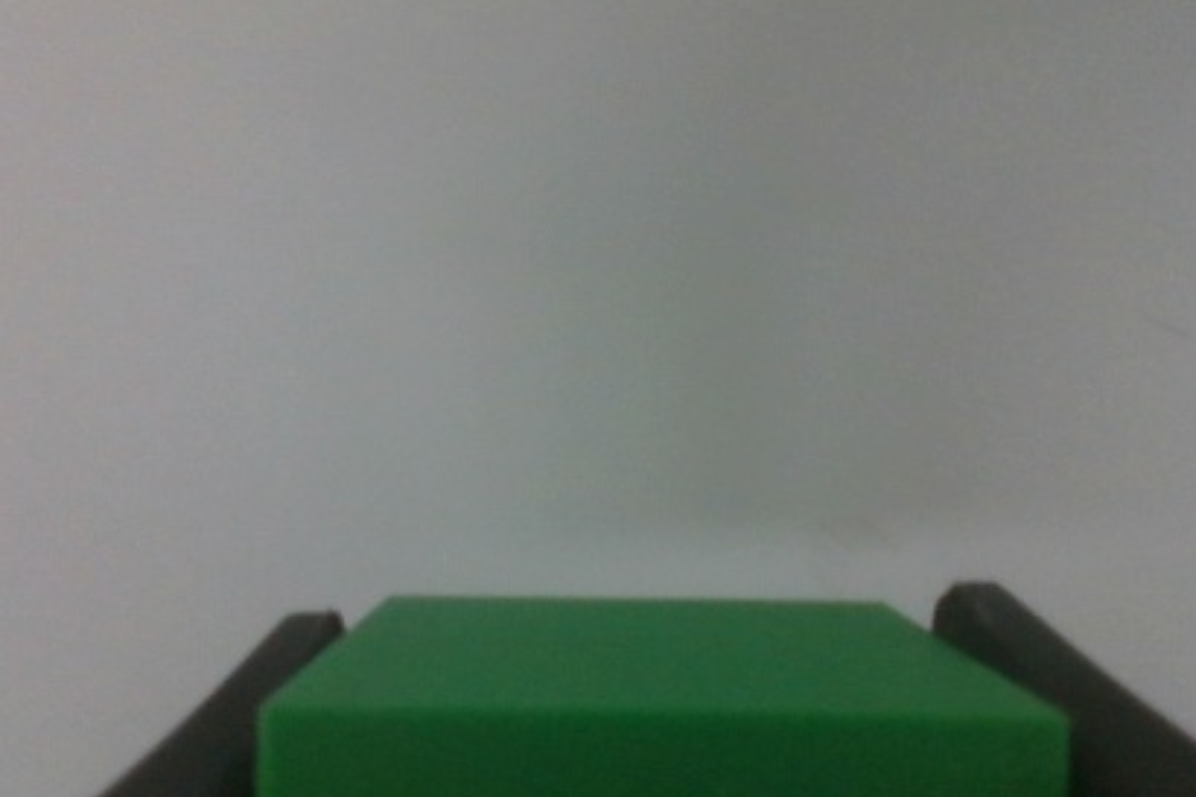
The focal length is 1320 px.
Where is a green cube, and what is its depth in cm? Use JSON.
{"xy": [526, 748], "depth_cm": 8.9}
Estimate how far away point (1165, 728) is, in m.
0.091
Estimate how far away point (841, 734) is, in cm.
9.0
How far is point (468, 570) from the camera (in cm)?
18.0
